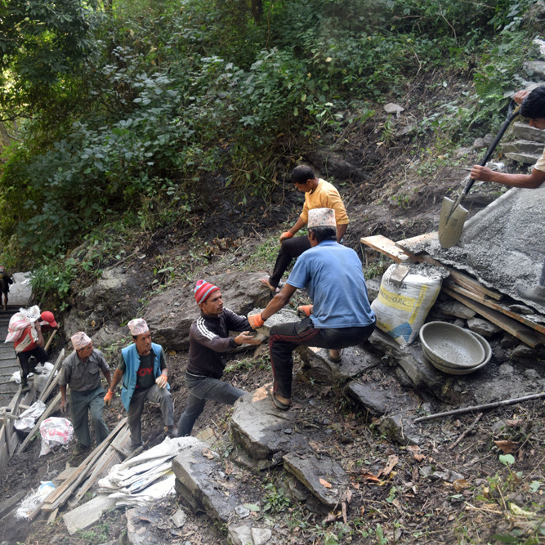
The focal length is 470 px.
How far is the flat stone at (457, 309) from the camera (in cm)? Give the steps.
Endpoints: (439, 304), (476, 314)
True size ≈ 36.0 cm
Apparent size = √((476 − 439)² + (314 − 304)²) = 38 px
Distance = focal length × true size / apparent size = 470 × 36.0 / 38 = 445.3 cm
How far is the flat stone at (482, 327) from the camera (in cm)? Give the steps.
Endpoints: (468, 319), (497, 334)
True size ≈ 29.5 cm
Apparent size = √((497 − 468)² + (334 − 319)²) = 33 px
Distance = focal length × true size / apparent size = 470 × 29.5 / 33 = 420.2 cm
